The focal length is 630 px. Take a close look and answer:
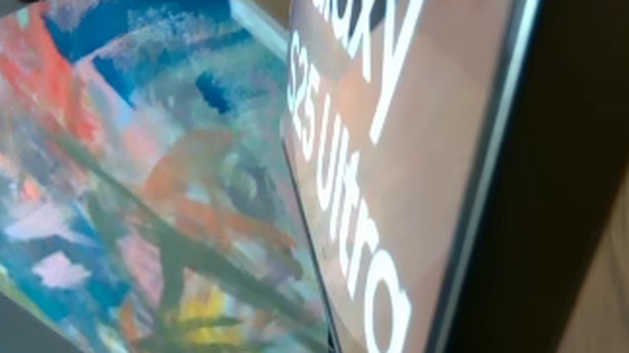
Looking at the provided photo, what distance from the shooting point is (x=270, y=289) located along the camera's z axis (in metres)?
1.153

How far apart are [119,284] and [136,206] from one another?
24.6cm

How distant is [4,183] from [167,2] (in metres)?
0.559

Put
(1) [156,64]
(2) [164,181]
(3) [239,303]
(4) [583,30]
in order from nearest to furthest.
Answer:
1. (4) [583,30]
2. (1) [156,64]
3. (2) [164,181]
4. (3) [239,303]

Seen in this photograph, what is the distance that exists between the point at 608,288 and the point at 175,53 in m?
0.679

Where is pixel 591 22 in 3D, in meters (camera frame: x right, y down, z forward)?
(0.016, -0.009, 0.036)

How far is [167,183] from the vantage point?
1.068 meters

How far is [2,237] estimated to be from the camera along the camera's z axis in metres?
1.299

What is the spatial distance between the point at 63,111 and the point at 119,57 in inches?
6.71

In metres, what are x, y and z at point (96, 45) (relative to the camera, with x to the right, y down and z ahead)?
(-0.312, -0.186, 0.941)

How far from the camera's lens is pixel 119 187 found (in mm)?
1112

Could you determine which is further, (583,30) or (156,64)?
(156,64)

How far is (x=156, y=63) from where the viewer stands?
927 mm

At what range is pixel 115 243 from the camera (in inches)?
47.70

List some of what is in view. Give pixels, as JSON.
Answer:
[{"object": "phone", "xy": [406, 88]}]

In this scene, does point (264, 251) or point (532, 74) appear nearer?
point (532, 74)

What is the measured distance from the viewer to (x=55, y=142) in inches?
42.96

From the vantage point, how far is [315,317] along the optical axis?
115.8 centimetres
